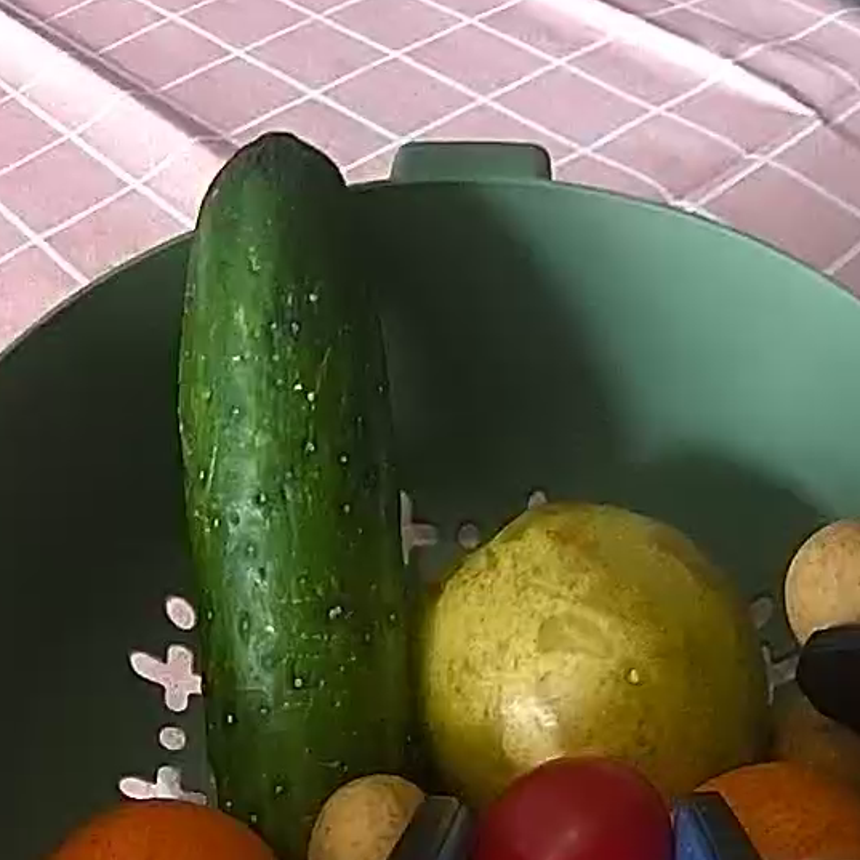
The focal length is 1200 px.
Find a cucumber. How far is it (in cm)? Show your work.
Location: (279, 333)
Endpoints: (184, 508), (398, 488)
Apparent span = √((398 − 184)² + (508 − 488)²) = 215 px
Physical span ≈ 3.7 cm
Distance from the camera = focal length × physical span ÷ apparent span = 1200 × 3.7 ÷ 215 = 20.7 cm
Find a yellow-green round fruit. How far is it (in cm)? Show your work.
Location: (591, 630)
Endpoints: (422, 657), (758, 645)
Apparent span = √((758 − 422)² + (657 − 645)²) = 336 px
Physical span ≈ 5.9 cm
Distance from the camera = focal length × physical span ÷ apparent span = 1200 × 5.9 ÷ 336 = 21.1 cm
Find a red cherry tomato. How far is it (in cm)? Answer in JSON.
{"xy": [574, 846], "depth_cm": 14.5}
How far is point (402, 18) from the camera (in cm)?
43.1
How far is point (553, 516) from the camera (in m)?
0.21
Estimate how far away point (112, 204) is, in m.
0.35
